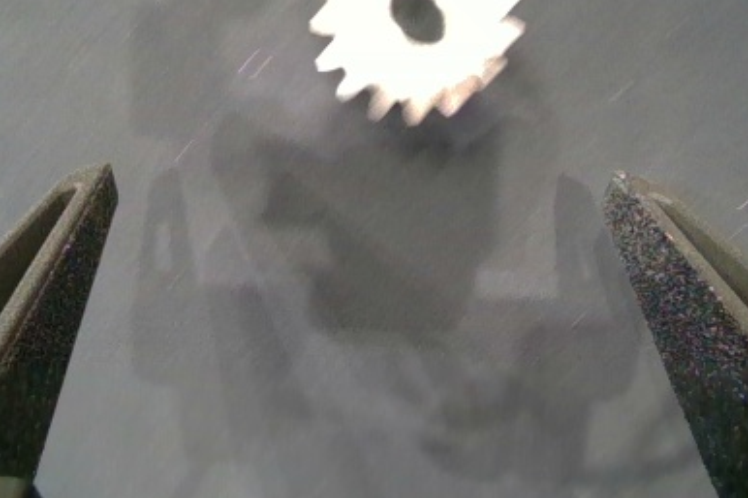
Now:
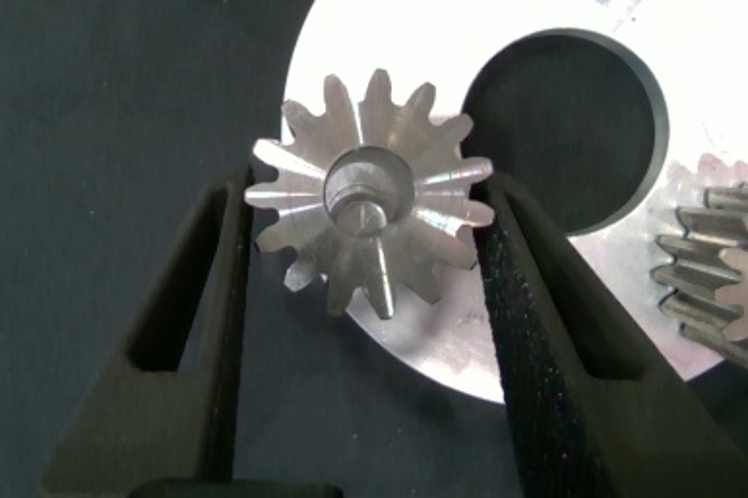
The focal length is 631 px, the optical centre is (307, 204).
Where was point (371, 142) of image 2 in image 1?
moved
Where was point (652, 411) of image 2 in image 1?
on the gripper
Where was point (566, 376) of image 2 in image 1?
on the gripper
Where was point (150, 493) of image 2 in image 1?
on the gripper
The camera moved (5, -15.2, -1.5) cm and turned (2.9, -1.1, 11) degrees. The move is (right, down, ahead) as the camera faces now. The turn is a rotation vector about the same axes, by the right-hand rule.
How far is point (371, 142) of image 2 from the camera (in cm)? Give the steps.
Same point in image 1: it moved, so can't triangulate
Estimated depth: about 10.6 cm
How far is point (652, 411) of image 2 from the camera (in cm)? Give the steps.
Same point in image 1: it moves with the camera, so can't triangulate
Estimated depth: about 7.3 cm
